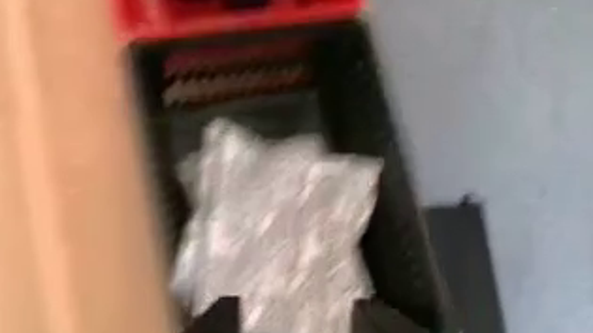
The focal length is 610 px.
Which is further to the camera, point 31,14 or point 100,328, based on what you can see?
point 31,14

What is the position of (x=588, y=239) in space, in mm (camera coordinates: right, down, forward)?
(598, 155, 1302)

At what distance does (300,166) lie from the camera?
31.1 centimetres

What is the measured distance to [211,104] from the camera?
31.2 cm

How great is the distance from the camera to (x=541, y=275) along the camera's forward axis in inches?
49.36

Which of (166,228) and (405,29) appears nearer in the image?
(166,228)

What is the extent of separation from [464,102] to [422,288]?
1.11 meters

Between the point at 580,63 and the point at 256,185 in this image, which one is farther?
the point at 580,63

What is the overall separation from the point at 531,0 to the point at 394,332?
149.2 centimetres

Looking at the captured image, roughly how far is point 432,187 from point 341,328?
1.02 m

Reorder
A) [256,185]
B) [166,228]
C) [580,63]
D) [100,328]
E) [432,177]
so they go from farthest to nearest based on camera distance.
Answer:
[580,63], [432,177], [256,185], [100,328], [166,228]

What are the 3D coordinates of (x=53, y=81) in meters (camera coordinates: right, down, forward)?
(-0.122, -0.042, 0.301)

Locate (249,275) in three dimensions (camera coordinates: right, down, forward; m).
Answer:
(-0.021, 0.049, 0.269)

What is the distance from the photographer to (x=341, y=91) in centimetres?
30.8

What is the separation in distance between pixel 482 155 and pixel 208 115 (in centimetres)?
107.5

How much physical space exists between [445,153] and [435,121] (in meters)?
0.07

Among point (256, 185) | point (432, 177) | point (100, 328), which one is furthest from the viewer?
point (432, 177)

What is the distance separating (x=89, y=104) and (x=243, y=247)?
10.9 centimetres

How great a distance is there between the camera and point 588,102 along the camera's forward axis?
4.590 feet

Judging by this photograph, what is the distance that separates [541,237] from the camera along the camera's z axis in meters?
1.28

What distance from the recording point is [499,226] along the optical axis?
1263 mm

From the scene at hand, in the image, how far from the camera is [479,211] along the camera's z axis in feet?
2.41

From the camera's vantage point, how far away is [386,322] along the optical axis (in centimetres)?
9.3
